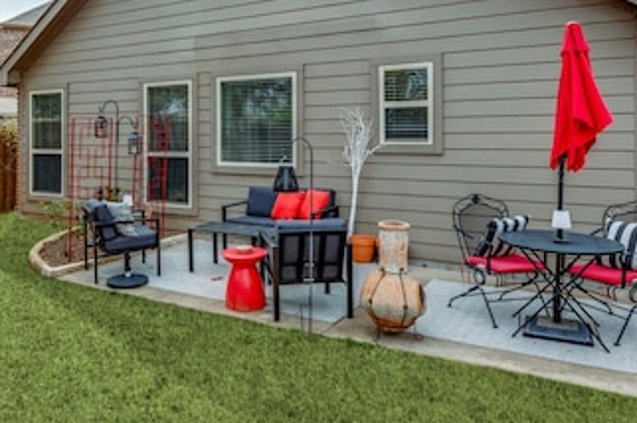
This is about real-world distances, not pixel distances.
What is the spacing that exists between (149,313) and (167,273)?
1.50 metres

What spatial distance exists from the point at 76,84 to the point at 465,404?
8212 mm

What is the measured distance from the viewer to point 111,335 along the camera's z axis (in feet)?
14.6

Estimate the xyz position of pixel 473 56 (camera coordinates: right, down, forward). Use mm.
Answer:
(1744, -1833, 6650)

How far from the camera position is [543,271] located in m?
5.34

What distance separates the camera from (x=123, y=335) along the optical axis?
4459 mm

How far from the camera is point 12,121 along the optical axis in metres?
12.3

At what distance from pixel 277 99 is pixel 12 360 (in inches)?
196

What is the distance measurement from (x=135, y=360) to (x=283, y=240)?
1677 mm

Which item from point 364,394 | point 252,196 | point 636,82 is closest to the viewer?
point 364,394

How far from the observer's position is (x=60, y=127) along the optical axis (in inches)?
369

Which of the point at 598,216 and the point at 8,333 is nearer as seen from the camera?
the point at 8,333

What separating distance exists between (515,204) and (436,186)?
86 cm

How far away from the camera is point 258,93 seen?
7754mm

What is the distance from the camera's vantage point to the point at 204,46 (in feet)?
26.1

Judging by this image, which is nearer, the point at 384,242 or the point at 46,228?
the point at 384,242

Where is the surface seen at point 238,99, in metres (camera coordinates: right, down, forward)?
(-1.21, -1.66, 7.90)

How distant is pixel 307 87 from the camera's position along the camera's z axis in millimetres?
7447

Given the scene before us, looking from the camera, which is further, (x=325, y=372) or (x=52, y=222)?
(x=52, y=222)

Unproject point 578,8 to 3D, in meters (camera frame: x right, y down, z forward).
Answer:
(2.69, -2.18, 6.21)

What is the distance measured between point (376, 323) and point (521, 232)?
1.60 metres

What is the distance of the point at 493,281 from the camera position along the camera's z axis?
21.8 ft

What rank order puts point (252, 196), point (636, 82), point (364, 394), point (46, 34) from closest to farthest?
point (364, 394)
point (636, 82)
point (252, 196)
point (46, 34)
